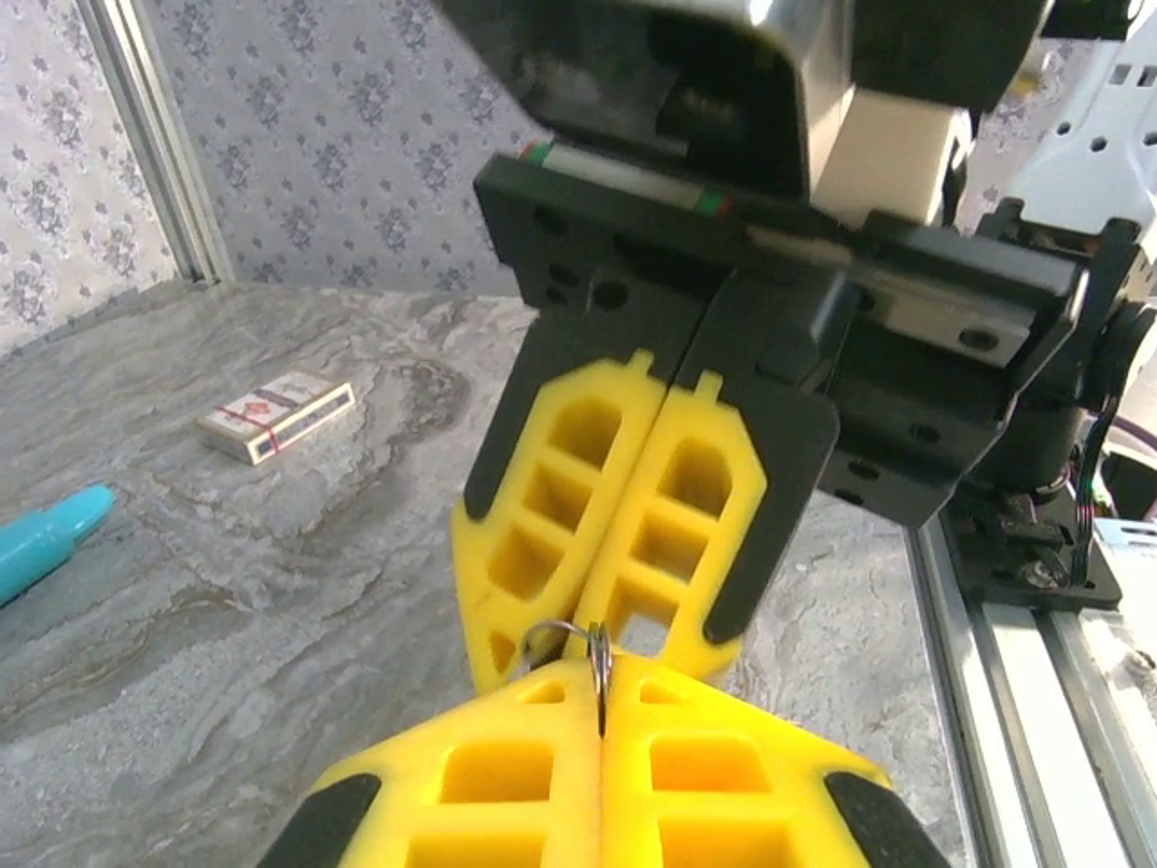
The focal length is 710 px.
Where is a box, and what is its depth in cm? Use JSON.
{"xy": [266, 420], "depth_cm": 46.8}
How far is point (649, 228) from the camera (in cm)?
11.7
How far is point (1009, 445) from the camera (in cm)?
36.7
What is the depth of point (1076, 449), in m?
0.379
